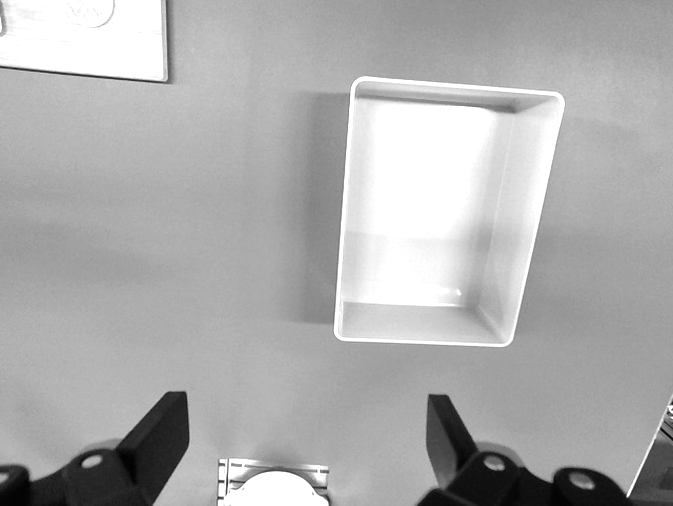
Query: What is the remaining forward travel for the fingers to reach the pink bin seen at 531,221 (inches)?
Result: 13.5 in.
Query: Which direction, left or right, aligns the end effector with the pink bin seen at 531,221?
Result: Right.
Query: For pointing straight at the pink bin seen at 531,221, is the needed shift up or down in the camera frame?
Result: Up.
